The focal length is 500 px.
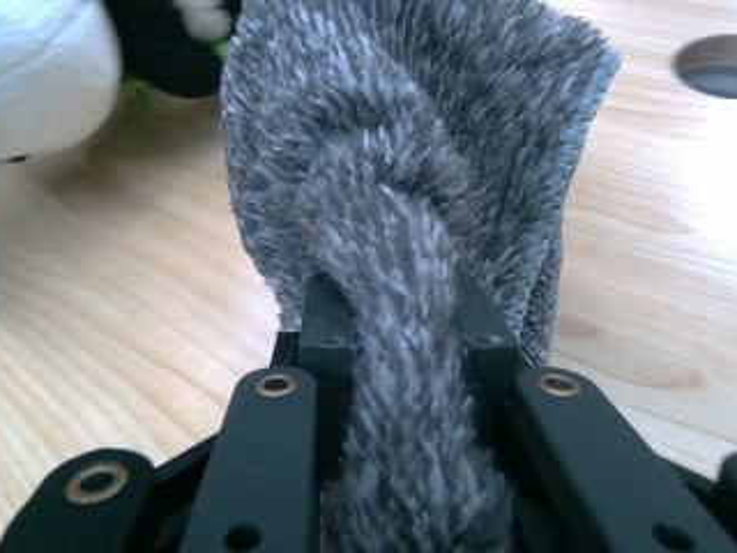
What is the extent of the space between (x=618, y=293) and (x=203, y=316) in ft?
0.538

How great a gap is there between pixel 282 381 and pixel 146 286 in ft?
0.585

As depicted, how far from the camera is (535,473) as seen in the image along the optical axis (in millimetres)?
66

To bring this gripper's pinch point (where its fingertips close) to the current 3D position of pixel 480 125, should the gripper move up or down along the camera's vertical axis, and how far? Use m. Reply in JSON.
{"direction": "up", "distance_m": 0.036}

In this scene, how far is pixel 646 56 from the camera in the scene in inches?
10.11

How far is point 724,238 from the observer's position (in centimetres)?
19.2

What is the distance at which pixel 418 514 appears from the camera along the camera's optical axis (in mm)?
65

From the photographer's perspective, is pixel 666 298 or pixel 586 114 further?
pixel 666 298

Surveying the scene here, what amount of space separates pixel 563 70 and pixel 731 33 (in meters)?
0.228

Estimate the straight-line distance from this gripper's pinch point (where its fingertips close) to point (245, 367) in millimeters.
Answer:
101

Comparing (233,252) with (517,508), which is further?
(233,252)

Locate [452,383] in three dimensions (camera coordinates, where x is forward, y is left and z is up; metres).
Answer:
(0.074, -0.012, -0.016)

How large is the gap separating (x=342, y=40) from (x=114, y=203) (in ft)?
0.718

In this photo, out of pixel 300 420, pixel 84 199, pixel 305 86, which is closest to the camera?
pixel 300 420

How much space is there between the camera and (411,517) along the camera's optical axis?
65 mm

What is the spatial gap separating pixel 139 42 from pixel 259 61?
0.186 metres

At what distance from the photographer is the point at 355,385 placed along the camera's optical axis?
75mm

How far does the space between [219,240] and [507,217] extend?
16.4 cm

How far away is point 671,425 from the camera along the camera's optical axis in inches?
6.26

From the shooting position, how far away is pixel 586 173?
0.220 m

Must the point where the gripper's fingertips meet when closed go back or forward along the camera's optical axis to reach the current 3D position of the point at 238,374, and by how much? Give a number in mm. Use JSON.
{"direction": "forward", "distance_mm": 81}

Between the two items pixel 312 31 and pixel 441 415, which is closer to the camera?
pixel 441 415

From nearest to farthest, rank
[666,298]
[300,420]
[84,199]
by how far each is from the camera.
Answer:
[300,420], [666,298], [84,199]

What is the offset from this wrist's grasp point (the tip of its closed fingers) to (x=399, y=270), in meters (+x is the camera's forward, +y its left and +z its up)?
(-0.035, -0.001, 0.007)

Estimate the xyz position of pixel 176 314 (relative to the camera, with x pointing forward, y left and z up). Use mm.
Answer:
(215, 84, -17)

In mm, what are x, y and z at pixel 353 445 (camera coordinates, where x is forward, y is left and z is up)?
(72, 2, -24)

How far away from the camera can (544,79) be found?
0.098 metres
